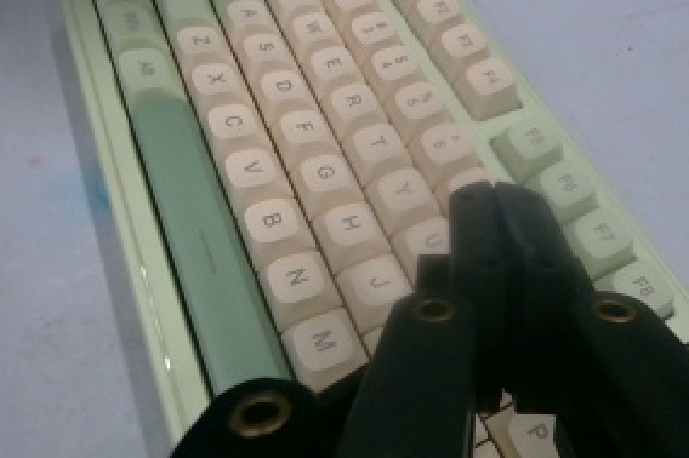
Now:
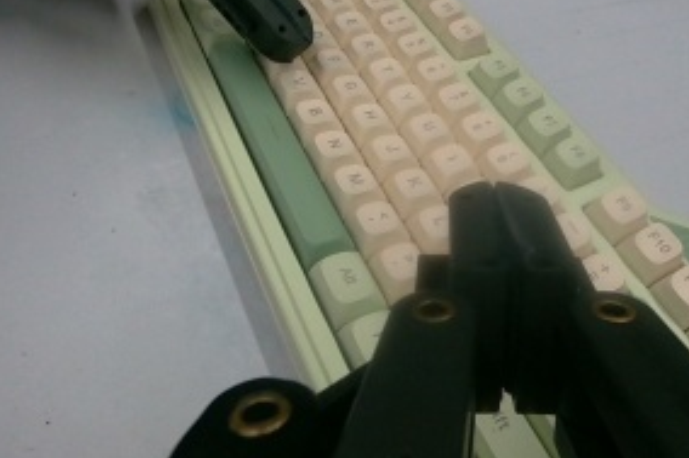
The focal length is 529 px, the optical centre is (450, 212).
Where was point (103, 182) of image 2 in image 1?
out of view
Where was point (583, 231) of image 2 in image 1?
hidden
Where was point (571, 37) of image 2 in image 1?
[621, 57]
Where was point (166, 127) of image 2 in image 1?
[78, 216]
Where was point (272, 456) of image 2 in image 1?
on the gripper
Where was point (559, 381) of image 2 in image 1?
on the gripper
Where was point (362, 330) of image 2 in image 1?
out of view
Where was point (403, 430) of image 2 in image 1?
on the gripper
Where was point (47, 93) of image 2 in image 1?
out of view
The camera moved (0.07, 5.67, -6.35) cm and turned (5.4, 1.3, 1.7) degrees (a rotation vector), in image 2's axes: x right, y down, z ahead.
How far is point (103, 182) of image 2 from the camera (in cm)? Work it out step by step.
Same point in image 1: out of view, so can't triangulate
Estimated depth ≈ 20.2 cm
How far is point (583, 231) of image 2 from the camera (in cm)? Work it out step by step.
Same point in image 1: hidden, so can't triangulate
Estimated depth ≈ 18.5 cm
